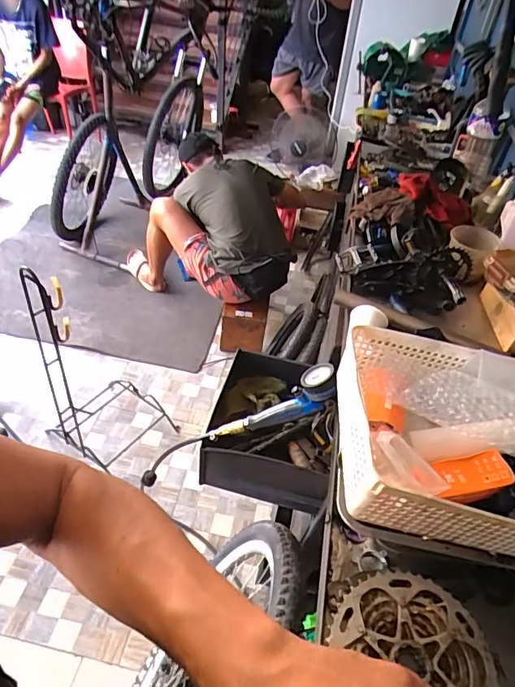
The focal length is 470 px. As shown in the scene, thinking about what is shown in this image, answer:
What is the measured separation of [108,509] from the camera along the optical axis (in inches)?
13.63

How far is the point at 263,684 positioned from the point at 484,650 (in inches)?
15.29

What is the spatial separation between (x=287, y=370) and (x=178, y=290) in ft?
4.51

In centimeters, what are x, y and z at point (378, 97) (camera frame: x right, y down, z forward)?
(51.5, -104.2, 198.3)

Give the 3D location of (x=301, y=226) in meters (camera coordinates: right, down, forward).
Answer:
(0.241, -0.634, 2.544)

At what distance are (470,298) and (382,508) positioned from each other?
78.3cm

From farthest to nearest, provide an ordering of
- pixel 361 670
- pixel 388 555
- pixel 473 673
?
pixel 388 555 → pixel 473 673 → pixel 361 670

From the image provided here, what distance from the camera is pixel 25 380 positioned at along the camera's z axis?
80.15 inches

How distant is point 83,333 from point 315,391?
153.6 centimetres

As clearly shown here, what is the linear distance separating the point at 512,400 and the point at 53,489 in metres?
0.49

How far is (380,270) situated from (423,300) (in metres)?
0.13

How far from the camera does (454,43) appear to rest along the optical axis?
2266 mm

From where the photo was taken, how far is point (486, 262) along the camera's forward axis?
985 mm

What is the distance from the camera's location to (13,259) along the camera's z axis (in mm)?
2289

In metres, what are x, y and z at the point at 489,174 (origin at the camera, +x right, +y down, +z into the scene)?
(0.700, -0.509, 1.411)

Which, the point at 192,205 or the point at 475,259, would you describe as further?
the point at 192,205

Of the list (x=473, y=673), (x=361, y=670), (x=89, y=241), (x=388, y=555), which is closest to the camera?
(x=361, y=670)

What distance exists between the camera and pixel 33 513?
0.34 metres

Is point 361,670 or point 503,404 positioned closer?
point 361,670

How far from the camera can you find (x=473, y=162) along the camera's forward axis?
1476 mm

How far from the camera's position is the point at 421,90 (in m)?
2.11

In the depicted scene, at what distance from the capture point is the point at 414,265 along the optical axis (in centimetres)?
103.0

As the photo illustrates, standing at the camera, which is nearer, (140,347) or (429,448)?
(429,448)
